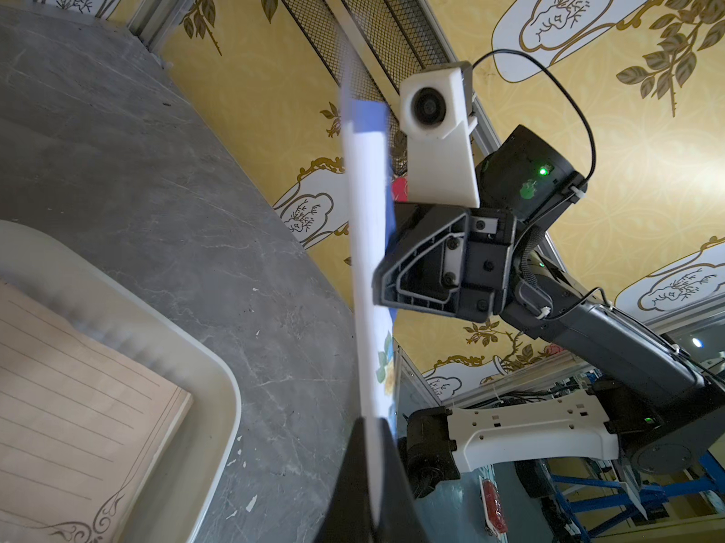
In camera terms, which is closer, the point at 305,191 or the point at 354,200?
the point at 354,200

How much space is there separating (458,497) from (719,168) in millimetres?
766

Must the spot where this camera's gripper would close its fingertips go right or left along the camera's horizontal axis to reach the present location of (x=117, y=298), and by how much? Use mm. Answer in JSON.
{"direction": "left", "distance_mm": 205}

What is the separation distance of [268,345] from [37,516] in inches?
10.00

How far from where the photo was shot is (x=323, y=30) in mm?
488

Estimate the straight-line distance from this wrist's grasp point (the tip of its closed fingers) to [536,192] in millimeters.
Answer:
189

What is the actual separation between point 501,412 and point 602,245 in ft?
1.346

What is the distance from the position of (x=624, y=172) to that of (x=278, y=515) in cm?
73.2

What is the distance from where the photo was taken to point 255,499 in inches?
13.03

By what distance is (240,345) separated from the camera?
1.321 feet

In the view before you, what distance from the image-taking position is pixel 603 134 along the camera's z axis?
520mm

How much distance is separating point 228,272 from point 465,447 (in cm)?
39.4

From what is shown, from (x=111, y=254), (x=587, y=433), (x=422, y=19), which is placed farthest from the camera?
(x=422, y=19)

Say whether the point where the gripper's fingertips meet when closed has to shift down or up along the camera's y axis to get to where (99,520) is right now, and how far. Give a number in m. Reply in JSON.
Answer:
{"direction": "down", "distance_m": 0.123}

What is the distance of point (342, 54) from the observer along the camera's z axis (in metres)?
0.505

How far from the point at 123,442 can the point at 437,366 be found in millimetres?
678

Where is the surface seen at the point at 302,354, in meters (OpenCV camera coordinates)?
(-0.095, 0.123, 0.489)

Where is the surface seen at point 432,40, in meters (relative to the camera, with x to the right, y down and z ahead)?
(0.109, -0.338, 0.462)

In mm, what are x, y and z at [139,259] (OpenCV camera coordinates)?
(-251, -13, 344)

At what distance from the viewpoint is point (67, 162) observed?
0.327 m

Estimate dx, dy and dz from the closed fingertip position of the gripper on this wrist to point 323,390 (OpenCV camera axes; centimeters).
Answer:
(-6.4, 13.0, 39.4)

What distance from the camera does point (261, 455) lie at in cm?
35.8

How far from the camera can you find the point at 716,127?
1.603 feet

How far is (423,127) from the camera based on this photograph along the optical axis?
142 millimetres

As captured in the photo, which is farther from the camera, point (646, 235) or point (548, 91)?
point (646, 235)

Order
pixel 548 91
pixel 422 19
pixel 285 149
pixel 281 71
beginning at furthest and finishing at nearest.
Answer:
pixel 285 149 → pixel 281 71 → pixel 548 91 → pixel 422 19

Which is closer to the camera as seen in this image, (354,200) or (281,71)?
(354,200)
